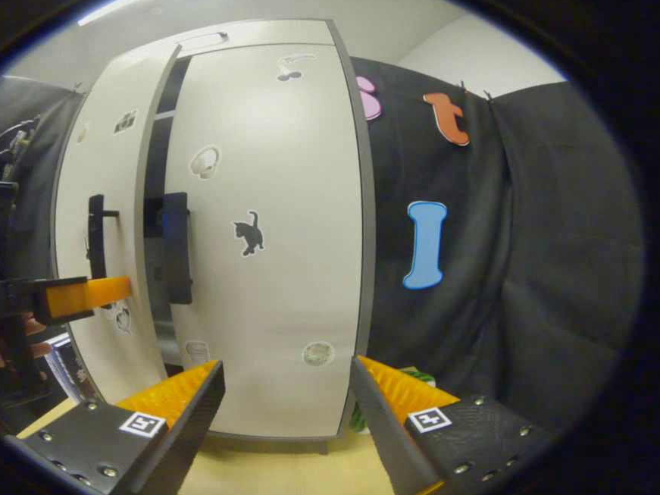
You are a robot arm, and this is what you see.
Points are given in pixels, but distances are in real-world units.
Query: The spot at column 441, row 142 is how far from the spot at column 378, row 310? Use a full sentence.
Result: The real-world distance between the spot at column 378, row 310 and the spot at column 441, row 142 is approximately 67.1 cm.
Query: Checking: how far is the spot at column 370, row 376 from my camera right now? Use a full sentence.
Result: The depth of the spot at column 370, row 376 is 11.6 cm.
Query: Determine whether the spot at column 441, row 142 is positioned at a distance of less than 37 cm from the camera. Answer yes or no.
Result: No
